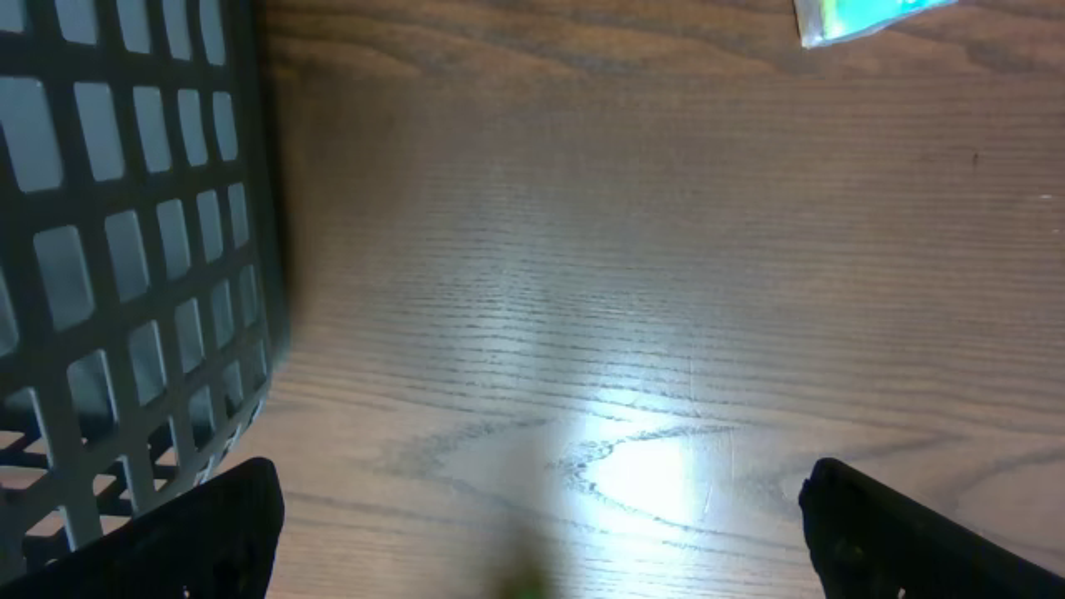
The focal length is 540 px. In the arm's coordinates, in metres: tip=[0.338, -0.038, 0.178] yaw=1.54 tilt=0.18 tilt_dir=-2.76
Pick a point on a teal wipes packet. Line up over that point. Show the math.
Teal wipes packet: at (826, 25)
Where the gripper would land: (562, 260)
Error right in the picture ~ 0.101 m
Error up in the picture ~ 0.102 m
Picture right, in the arm's axes = (cos(yaw), sin(yaw)) = (cos(1.54), sin(1.54)) = (0.031, 1.000)
Picture up, in the arm's axes = (-sin(yaw), cos(yaw)) = (-1.000, 0.031)
Move = error right * picture right + error up * picture up = 0.101 * (0.031, 1.000) + 0.102 * (-1.000, 0.031) = (-0.099, 0.104) m
Goal = tip + move = (0.338, -0.038) + (-0.099, 0.104) = (0.239, 0.066) m
Length of the move = sqrt((-0.099)**2 + 0.104**2) = 0.144 m
Lined up before the move (within 0.02 m)? 0.144 >= 0.02, so no
